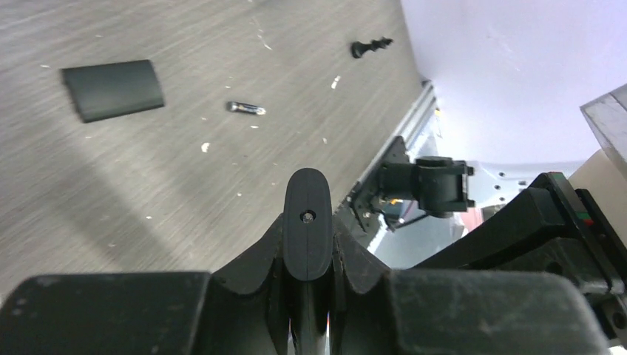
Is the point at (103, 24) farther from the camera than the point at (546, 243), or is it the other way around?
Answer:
point at (103, 24)
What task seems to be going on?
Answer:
Handling small items on a tabletop
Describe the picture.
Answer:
A black gripper hovers over a worn, greyish-brown surface with a few small dark objects on it, and black mechanical parts are visible to the right.
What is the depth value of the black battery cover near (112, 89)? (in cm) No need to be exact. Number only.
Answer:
24
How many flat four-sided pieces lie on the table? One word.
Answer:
One
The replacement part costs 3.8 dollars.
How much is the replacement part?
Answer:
The replacement part costs 3.8 dollars.
